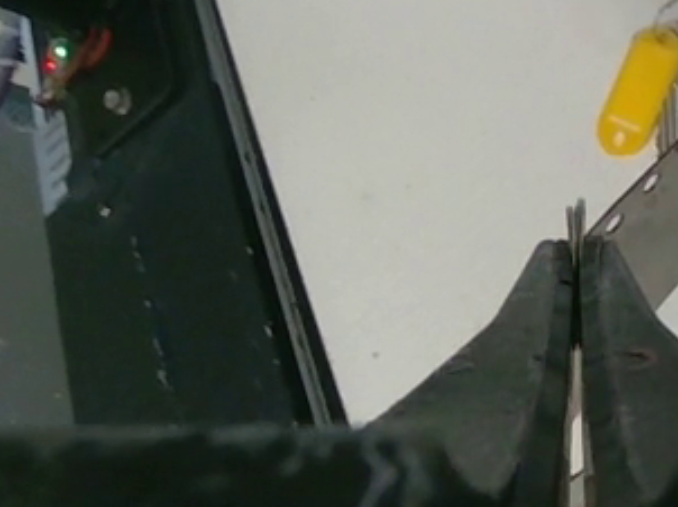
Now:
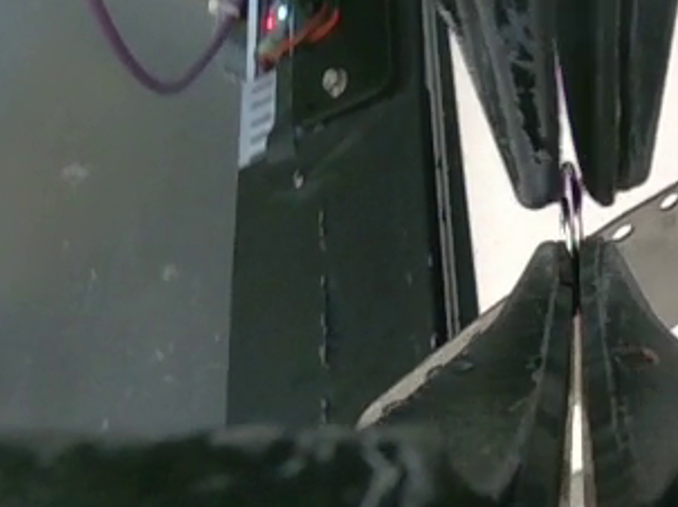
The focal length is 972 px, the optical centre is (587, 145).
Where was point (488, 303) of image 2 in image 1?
[313, 275]
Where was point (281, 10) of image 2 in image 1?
[59, 50]
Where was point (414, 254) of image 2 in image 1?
[232, 249]
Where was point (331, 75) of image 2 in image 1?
[111, 95]
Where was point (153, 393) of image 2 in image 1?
hidden
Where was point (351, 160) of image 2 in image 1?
[152, 175]
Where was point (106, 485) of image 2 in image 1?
on the gripper
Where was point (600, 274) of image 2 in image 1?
on the gripper
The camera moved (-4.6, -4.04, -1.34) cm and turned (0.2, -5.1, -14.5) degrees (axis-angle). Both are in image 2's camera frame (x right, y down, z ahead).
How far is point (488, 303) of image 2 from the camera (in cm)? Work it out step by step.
Same point in image 1: (313, 275)
Lens distortion: small
Corrected for the turn = (313, 275) rotated by (-0.2, 5.1, 14.5) degrees = (380, 215)
Parallax in x = 380 − 488 = -108 px
Pixels from centre = 380 − 587 = -207 px
Depth = (focal length × move right − pixels from centre × move ahead) / parallax = (972 × (-4.6) − (-207) × (-1.34)) / (-108) = (-4471.2 − 277.38) / (-108) = -4748.58 / (-108) = 44.0 cm
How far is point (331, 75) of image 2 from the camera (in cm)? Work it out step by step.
Same point in image 1: (111, 95)
Lens distortion: small
Corrected for the turn = (111, 95) rotated by (-0.2, 5.1, 14.5) degrees = (239, -2)
Parallax in x = 239 − 331 = -92 px
Pixels from centre = 239 − 587 = -348 px
Depth = (focal length × move right − pixels from centre × move ahead) / parallax = (972 × (-4.6) − (-348) × (-1.34)) / (-92) = (-4471.2 − 466.32) / (-92) = -4937.52 / (-92) = 53.7 cm
